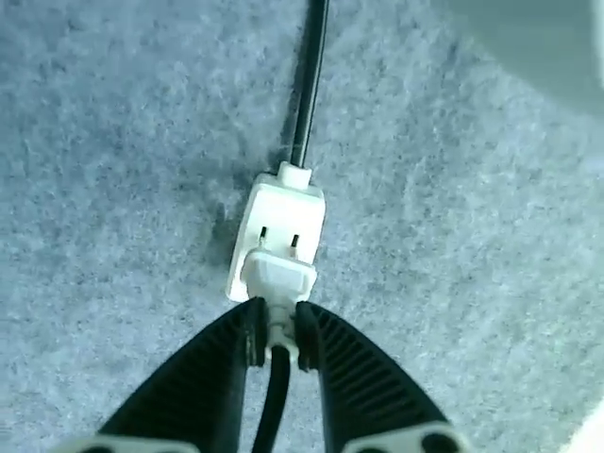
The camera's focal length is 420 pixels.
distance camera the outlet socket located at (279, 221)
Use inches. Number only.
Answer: 6.1
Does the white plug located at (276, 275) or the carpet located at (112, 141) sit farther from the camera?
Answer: carpet
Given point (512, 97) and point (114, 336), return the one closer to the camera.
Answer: point (512, 97)
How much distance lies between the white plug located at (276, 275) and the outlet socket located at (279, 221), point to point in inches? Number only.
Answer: 1.0
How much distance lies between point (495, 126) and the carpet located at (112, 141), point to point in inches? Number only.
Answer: 5.6
